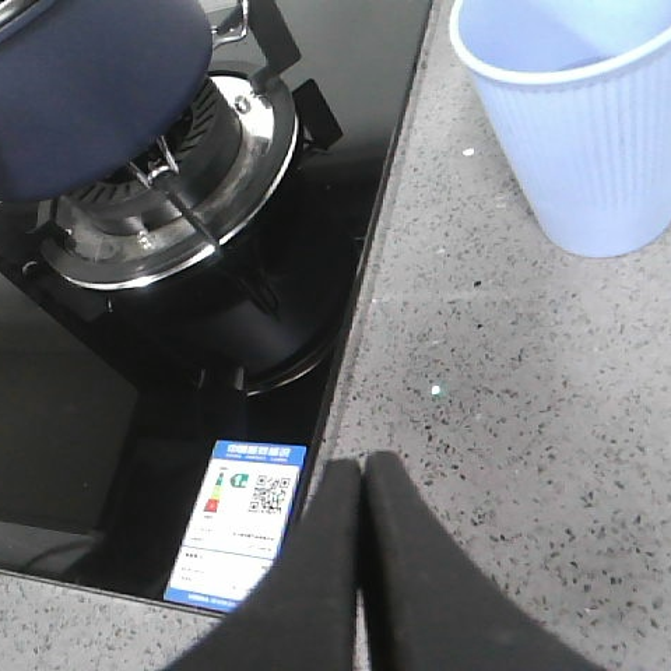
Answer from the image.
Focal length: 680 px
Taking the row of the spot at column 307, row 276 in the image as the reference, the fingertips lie below it.
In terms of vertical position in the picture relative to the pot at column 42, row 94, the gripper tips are further down.
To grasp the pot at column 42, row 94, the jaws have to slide left.
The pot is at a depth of 0.294 m.
